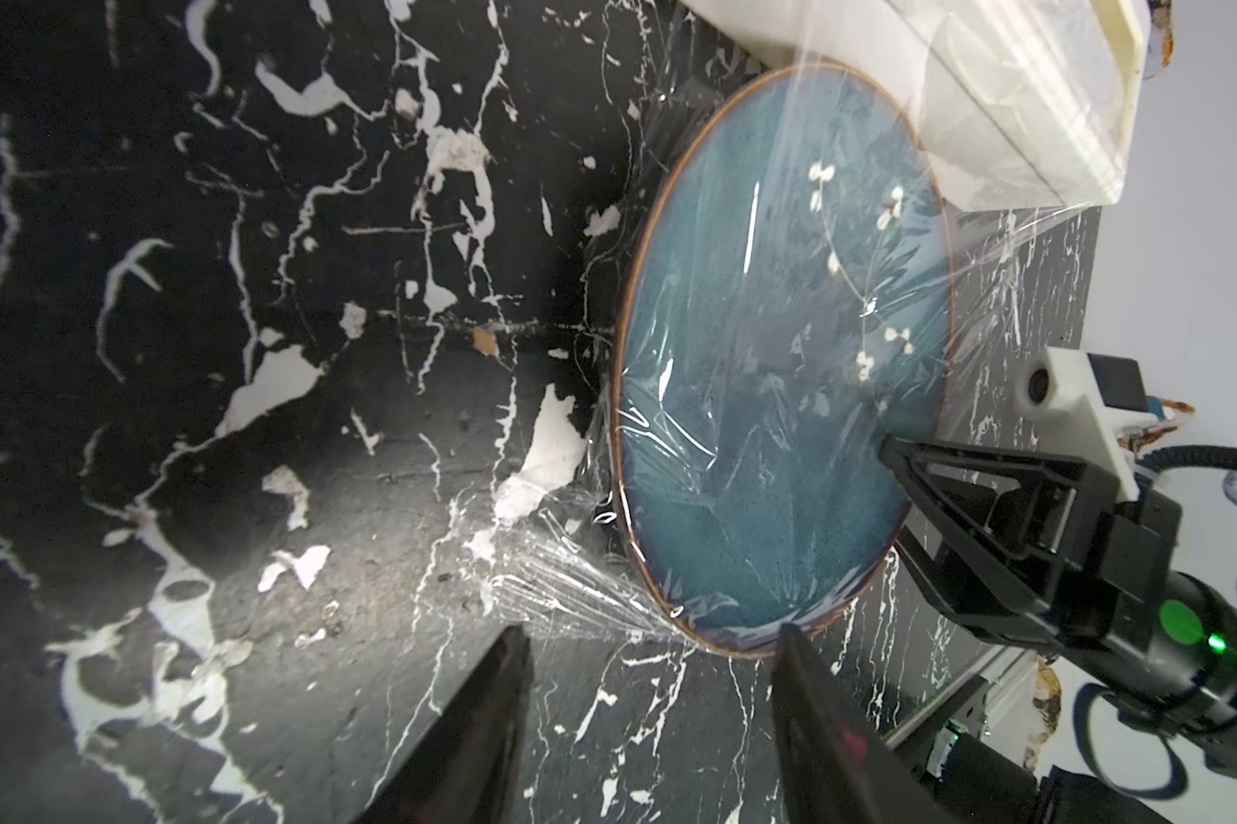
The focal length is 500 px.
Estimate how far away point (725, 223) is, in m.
0.168
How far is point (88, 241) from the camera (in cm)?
9.3
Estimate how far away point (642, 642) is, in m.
0.195
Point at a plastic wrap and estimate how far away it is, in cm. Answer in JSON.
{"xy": [804, 297], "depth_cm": 19.8}
